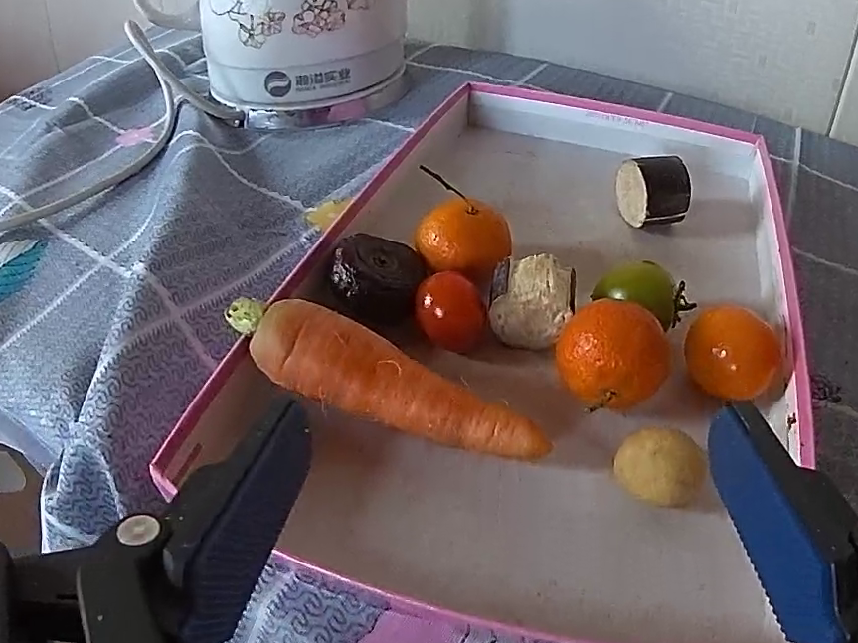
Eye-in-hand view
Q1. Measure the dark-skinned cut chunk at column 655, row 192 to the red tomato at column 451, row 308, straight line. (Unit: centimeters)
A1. approximately 12.3cm

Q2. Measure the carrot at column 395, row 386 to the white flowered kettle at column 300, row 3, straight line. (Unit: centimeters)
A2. approximately 25.7cm

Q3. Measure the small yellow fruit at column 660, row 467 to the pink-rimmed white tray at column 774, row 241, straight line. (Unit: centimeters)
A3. approximately 14.1cm

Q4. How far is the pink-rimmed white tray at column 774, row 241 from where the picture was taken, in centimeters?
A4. approximately 26.6cm

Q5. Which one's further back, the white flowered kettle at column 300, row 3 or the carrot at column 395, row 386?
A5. the white flowered kettle

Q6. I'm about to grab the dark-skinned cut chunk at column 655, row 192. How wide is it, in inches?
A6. approximately 1.6in

